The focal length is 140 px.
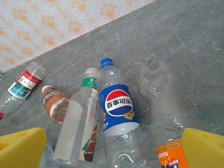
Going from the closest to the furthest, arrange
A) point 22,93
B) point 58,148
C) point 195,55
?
point 58,148, point 195,55, point 22,93

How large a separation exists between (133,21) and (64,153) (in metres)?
0.38

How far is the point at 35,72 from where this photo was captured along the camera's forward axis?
460mm

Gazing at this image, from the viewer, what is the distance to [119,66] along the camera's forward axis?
1.142ft

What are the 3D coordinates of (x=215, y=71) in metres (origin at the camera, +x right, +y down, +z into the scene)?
(0.177, -0.020, 0.234)

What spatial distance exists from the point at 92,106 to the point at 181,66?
191 millimetres

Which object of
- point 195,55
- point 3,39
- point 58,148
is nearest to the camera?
point 58,148

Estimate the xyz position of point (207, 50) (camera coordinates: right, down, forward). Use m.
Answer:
(0.181, -0.063, 0.260)

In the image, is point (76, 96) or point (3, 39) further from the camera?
point (3, 39)

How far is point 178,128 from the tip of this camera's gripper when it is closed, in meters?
0.13

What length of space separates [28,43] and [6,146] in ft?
2.07

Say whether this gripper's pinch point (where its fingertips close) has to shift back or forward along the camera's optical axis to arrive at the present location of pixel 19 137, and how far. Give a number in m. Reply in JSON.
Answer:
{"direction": "back", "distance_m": 0.018}

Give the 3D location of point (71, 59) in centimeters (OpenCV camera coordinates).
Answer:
(-14.3, -8.1, 47.2)

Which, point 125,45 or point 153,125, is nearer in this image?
point 153,125

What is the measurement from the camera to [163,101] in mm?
224

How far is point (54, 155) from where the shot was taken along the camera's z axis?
230mm

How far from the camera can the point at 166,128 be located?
187 millimetres

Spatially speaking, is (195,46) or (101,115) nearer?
(101,115)

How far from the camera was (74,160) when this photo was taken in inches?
8.34

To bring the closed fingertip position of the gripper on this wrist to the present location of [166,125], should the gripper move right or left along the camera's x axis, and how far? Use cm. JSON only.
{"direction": "right", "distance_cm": 7.4}

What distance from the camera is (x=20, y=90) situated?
1.470 feet

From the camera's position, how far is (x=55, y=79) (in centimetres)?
45.8

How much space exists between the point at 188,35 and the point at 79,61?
31.5 cm

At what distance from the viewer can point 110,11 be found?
0.45 meters

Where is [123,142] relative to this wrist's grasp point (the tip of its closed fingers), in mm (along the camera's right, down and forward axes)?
(15, 54, 111)

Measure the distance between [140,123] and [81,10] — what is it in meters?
0.41

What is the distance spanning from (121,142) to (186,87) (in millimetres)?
150
